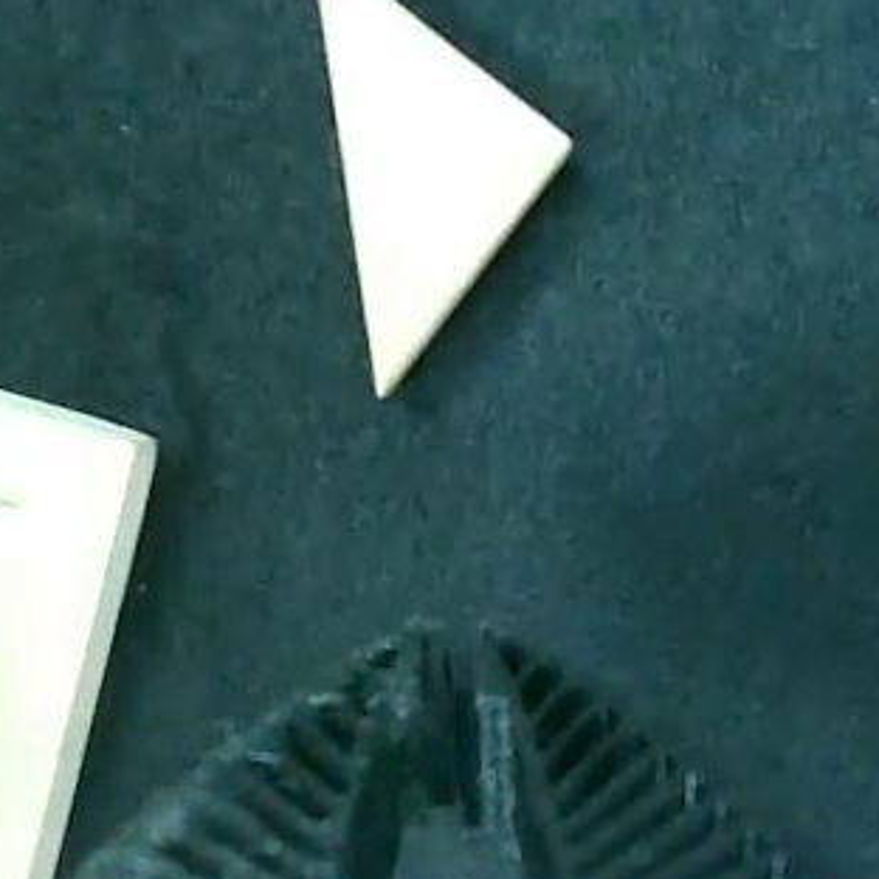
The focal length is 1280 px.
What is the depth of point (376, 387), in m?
0.15
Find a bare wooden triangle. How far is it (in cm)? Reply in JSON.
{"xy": [426, 147], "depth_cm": 13.6}
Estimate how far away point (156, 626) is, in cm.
15.1
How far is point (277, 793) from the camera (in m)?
0.10
